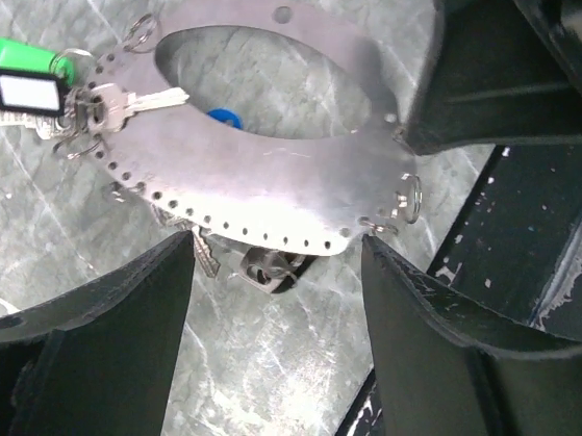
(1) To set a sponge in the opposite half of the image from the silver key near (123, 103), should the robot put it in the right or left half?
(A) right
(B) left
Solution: (A)
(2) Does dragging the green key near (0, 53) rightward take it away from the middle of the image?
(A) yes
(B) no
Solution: (B)
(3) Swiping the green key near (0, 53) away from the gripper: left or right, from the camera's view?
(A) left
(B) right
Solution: (A)
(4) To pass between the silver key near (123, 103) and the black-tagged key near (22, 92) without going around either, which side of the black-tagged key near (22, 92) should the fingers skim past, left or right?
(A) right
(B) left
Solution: (A)
